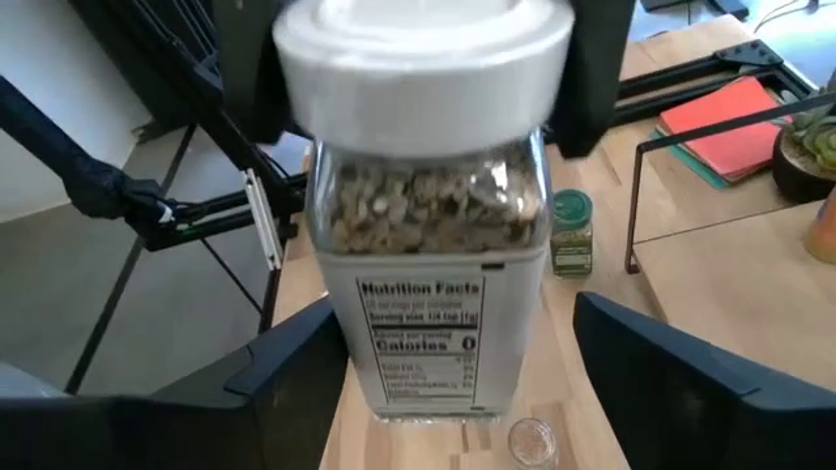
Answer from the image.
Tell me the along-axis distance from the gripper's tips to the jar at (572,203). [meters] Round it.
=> 0.30
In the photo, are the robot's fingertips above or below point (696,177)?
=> below
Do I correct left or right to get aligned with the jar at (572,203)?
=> right
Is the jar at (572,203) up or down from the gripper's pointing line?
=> down
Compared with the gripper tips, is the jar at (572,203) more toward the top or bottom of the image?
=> top
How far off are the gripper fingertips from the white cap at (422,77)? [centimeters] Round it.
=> 7
